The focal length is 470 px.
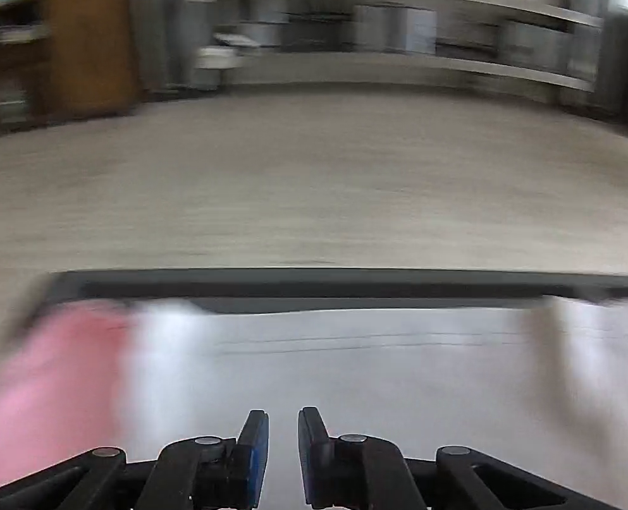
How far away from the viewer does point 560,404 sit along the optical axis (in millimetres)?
199

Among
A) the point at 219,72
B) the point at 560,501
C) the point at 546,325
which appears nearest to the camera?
the point at 560,501

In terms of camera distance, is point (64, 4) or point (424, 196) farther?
point (64, 4)

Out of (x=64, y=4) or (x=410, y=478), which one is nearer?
(x=410, y=478)

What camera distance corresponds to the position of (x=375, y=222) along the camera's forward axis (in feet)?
3.606

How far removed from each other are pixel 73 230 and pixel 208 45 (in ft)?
3.446

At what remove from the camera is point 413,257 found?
99.1 cm

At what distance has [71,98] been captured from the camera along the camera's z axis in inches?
65.24

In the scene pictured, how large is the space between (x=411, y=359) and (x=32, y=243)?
114.3cm

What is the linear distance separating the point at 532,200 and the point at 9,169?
174.2 cm

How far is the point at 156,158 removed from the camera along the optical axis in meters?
1.412

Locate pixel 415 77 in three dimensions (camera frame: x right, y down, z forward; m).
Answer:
(0.428, -0.748, 1.853)

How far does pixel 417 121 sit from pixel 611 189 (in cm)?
70.8

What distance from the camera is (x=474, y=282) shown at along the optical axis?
0.282 m

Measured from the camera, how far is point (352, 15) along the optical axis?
1701 mm

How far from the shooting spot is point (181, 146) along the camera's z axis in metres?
1.472

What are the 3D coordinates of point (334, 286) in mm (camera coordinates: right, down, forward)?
(12, 19, 283)

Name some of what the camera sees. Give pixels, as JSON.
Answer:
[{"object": "grey table", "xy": [385, 277]}]
